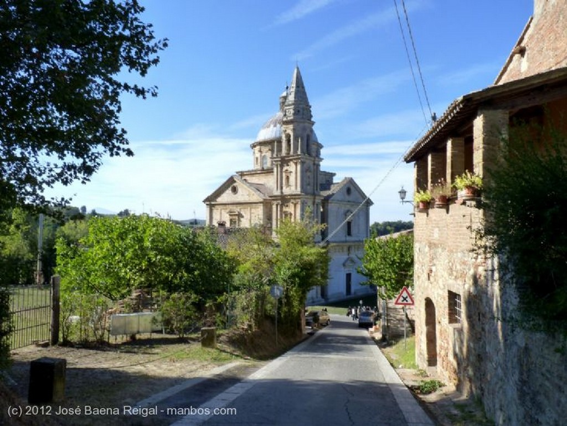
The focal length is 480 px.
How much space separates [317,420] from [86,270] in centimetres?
1260

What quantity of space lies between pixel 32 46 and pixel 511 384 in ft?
26.2

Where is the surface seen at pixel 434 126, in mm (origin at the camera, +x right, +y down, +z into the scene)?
(3056, -1743, 9602)

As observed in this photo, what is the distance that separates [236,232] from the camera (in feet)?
103

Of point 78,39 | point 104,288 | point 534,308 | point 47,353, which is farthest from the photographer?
point 104,288

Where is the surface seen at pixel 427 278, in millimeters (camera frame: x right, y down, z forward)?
(3747, 1718, 12406)

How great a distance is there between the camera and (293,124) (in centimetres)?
4572

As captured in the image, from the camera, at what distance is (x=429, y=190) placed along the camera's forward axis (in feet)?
37.9

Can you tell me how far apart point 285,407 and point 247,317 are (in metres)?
8.39

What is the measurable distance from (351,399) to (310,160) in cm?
3963

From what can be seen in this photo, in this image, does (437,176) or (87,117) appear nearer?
(87,117)

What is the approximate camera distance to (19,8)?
6418 mm

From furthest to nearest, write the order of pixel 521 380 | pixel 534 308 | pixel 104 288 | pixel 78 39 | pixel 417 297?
pixel 104 288
pixel 417 297
pixel 78 39
pixel 521 380
pixel 534 308

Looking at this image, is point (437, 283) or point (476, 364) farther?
point (437, 283)

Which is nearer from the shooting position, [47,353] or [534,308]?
[534,308]

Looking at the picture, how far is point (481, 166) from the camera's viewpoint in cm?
764

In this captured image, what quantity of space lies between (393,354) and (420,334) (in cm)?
466

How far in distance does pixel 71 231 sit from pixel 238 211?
2438cm

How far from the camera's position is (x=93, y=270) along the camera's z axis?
16.8 meters

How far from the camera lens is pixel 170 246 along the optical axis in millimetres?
17094

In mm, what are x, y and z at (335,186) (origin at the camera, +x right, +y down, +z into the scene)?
(5539, -2784, 50906)

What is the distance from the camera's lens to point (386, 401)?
8266mm

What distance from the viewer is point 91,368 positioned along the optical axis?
9586 millimetres
